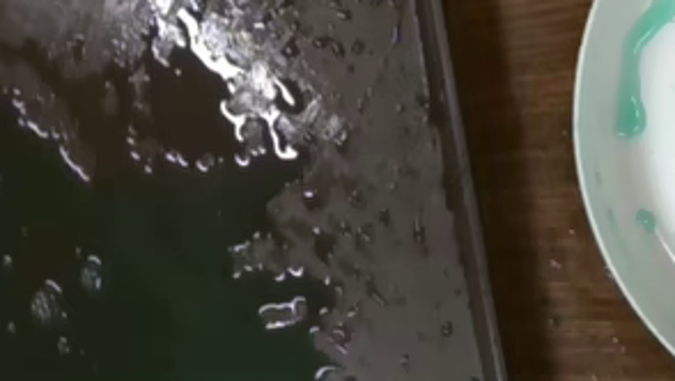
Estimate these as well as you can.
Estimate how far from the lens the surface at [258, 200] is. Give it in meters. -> 0.274 meters.
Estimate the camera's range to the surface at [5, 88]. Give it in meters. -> 0.315 meters.
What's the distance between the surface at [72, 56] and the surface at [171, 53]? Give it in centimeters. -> 4.4 centimeters.
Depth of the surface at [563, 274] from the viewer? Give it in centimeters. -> 23.2 centimeters.
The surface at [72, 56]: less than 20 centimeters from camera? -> No.
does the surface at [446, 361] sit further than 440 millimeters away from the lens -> No.
